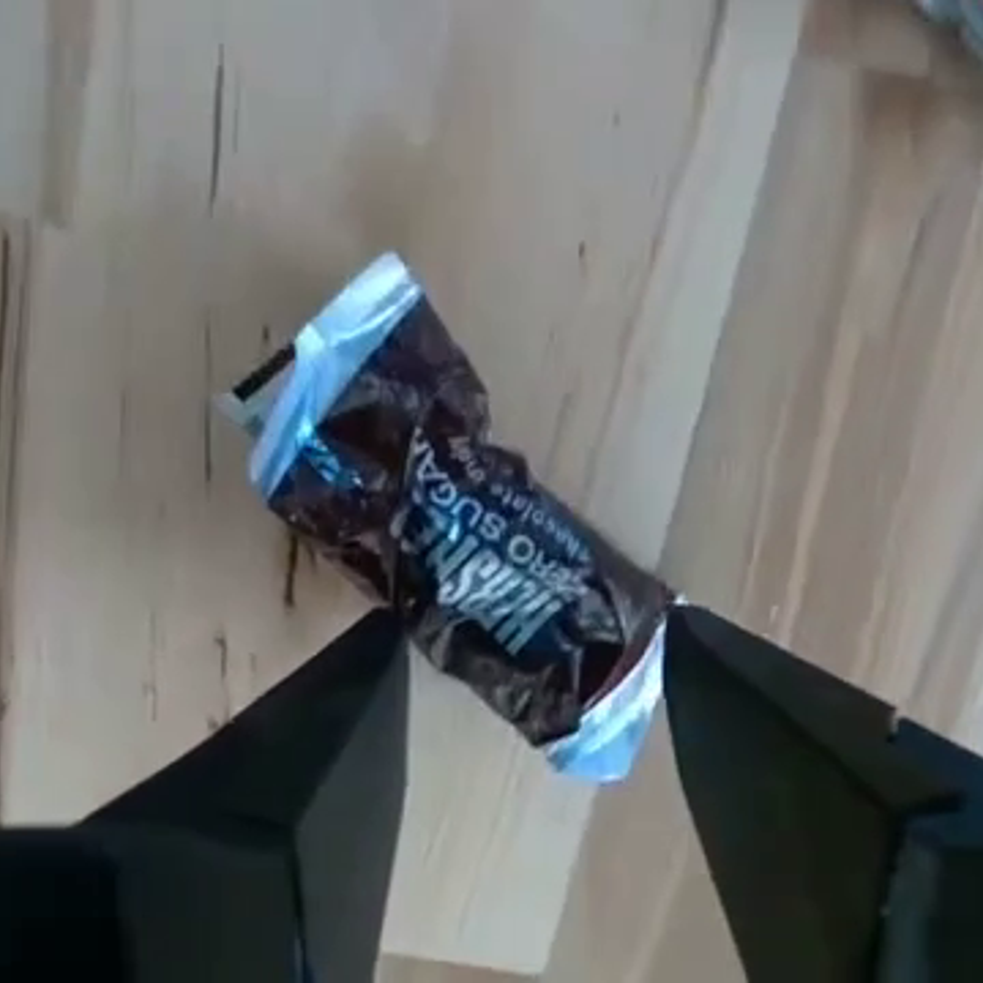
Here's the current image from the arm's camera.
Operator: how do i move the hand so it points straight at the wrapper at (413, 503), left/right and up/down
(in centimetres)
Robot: left: 1.6 centimeters, up: 1.7 centimeters
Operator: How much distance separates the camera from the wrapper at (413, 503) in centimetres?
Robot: 10.6 centimeters
